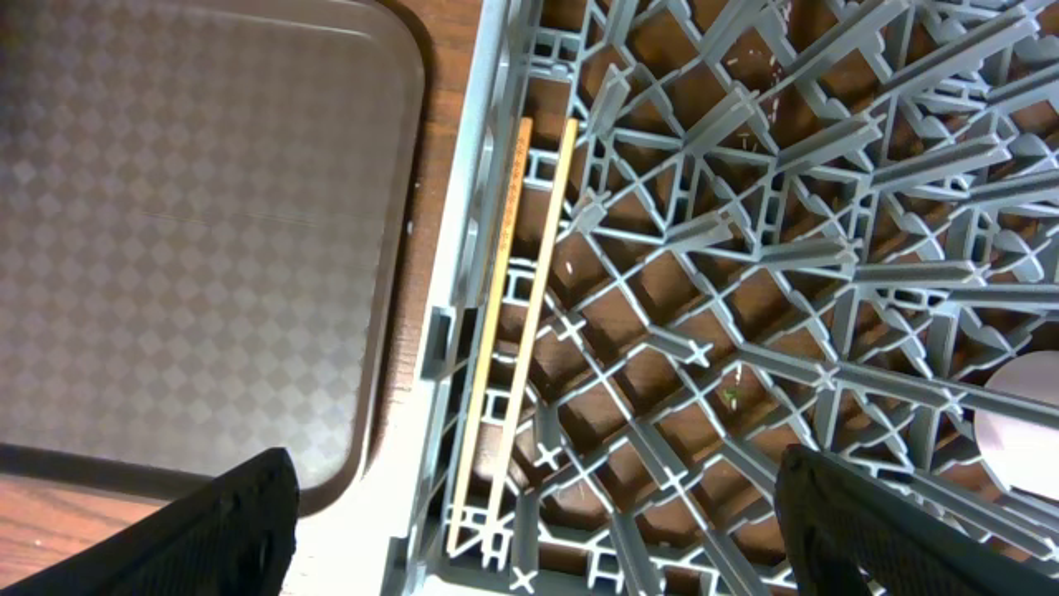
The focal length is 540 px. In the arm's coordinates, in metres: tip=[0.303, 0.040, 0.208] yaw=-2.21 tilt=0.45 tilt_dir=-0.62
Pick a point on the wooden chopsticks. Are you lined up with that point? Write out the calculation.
Wooden chopsticks: at (531, 315)
Spot straight below the gripper: (529, 368)
Gap right in the picture ≈ 0.001 m
Gap up in the picture ≈ 0.028 m
Picture right, in the arm's axes = (cos(yaw), sin(yaw)) = (cos(-2.21), sin(-2.21)) = (-0.597, -0.803)
Picture up, in the arm's axes = (-sin(yaw), cos(yaw)) = (0.803, -0.597)
Move = gap right · picture right + gap up · picture up = 0.001 · (-0.597, -0.803) + 0.028 · (0.803, -0.597) = (0.022, -0.018) m
Goal = tip + move = (0.303, 0.040) + (0.022, -0.018) = (0.325, 0.022) m
Length of the move = √(0.022² + (-0.018)²) = 0.028 m
Lined up (within 0.02 m)? 0.028 ≥ 0.02, so no
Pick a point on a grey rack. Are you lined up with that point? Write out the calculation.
Grey rack: at (778, 249)
Spot straight below the gripper: (529, 368)
Gap right in the picture ≈ 0.128 m
Gap up in the picture ≈ 0.063 m
Picture right, in the arm's axes = (cos(yaw), sin(yaw)) = (cos(-2.21), sin(-2.21)) = (-0.597, -0.803)
Picture up, in the arm's axes = (-sin(yaw), cos(yaw)) = (0.803, -0.597)
Move = gap right · picture right + gap up · picture up = 0.128 · (-0.597, -0.803) + 0.063 · (0.803, -0.597) = (-0.026, -0.140) m
Goal = tip + move = (0.303, 0.040) + (-0.026, -0.140) = (0.277, -0.100) m
Length of the move = √((-0.026)² + (-0.140)²) = 0.142 m
Lined up (within 0.02 m)? 0.142 ≥ 0.02, so no
